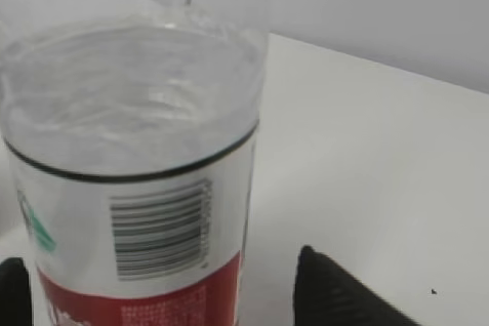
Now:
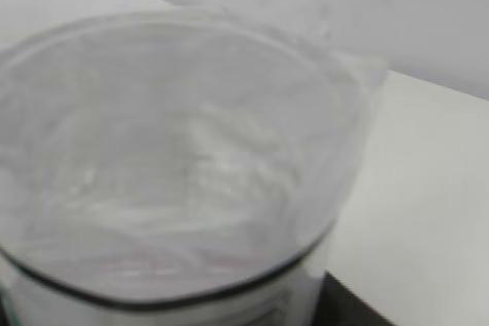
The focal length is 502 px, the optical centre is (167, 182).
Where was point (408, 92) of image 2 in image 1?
[351, 71]
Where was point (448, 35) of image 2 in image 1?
[384, 19]
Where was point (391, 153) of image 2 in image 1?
[333, 124]
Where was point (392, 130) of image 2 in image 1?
[335, 105]
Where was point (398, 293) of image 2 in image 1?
[333, 236]
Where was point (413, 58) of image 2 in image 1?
[356, 41]
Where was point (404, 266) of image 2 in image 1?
[339, 214]
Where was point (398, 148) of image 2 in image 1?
[339, 119]
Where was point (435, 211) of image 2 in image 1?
[367, 170]
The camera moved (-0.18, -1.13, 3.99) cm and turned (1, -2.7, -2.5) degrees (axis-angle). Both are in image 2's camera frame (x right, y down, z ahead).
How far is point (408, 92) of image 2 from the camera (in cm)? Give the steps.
Match in image 1: (351, 71)
Lens distortion: small
Corrected for the turn = (351, 71) rotated by (-1, 2.7, 2.5) degrees = (382, 87)
Disparity in x = 382 − 408 = -26 px
Pixels from centre = 382 − 167 = 215 px
Depth = (focal length × move right − pixels from centre × move ahead) ÷ disparity = (502 × (-0.18) − 215 × 3.99) ÷ (-26) = (-90.36 − 857.85) ÷ (-26) = -948.21 ÷ (-26) = 36.5 cm
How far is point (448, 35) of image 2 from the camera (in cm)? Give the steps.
Match in image 1: (384, 19)
Lens distortion: small
Corrected for the turn = (384, 19) rotated by (-1, 2.7, 2.5) degrees = (418, 35)
Disparity in x = 418 − 448 = -30 px
Pixels from centre = 418 − 167 = 251 px
Depth = (focal length × move right − pixels from centre × move ahead) ÷ disparity = (502 × (-0.18) − 251 × 3.99) ÷ (-30) = (-90.36 − 1001.49) ÷ (-30) = -1091.85 ÷ (-30) = 36.4 cm
